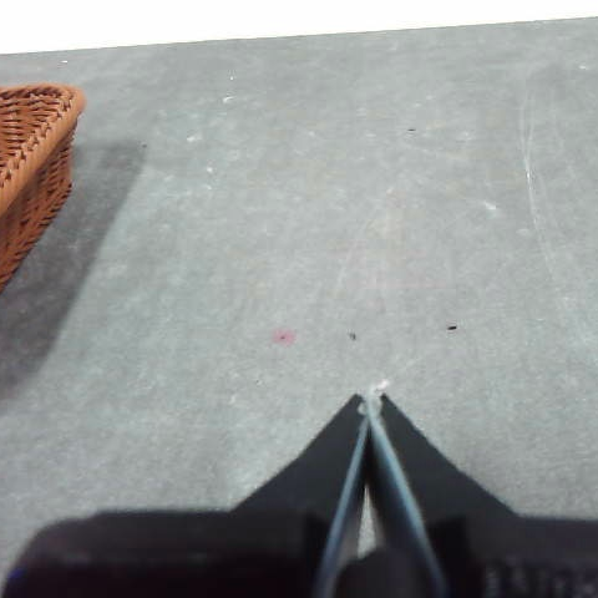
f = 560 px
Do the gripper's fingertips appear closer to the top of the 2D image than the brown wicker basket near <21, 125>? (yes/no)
No
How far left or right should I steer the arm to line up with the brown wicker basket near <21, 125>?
Left by 251 mm
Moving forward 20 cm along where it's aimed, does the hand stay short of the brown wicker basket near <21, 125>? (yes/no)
Yes
